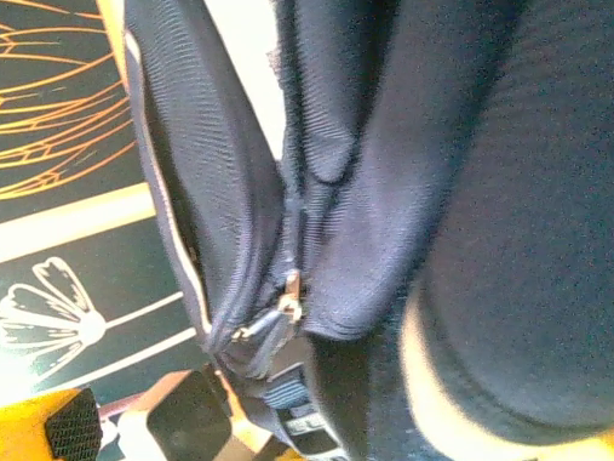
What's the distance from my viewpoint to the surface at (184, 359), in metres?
I'd say 0.639 meters.

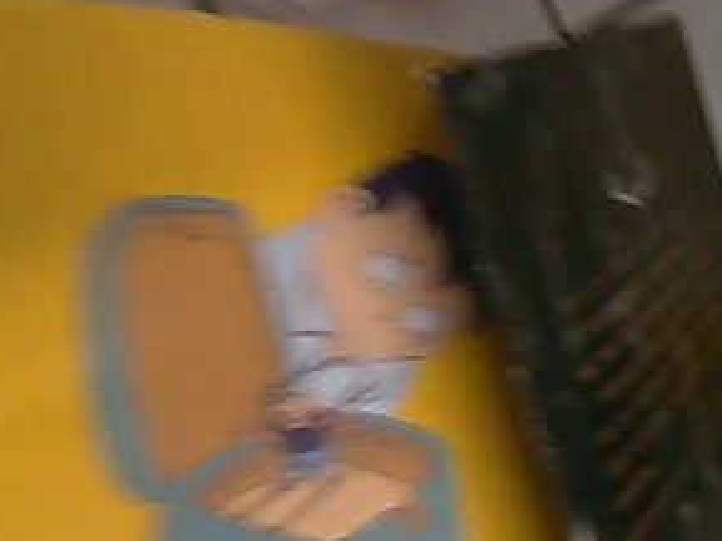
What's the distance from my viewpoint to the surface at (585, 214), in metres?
I'd say 0.211 meters.

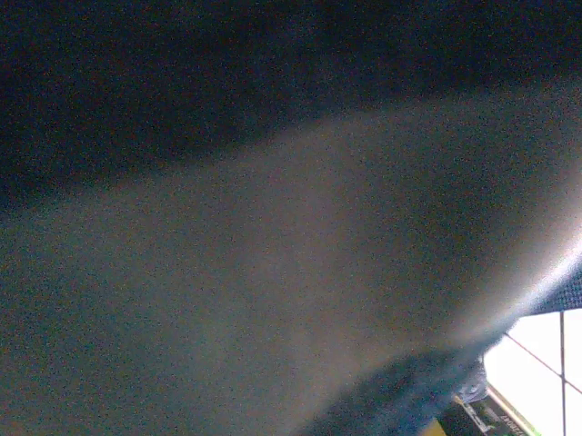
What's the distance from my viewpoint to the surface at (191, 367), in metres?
I'd say 0.042 meters.

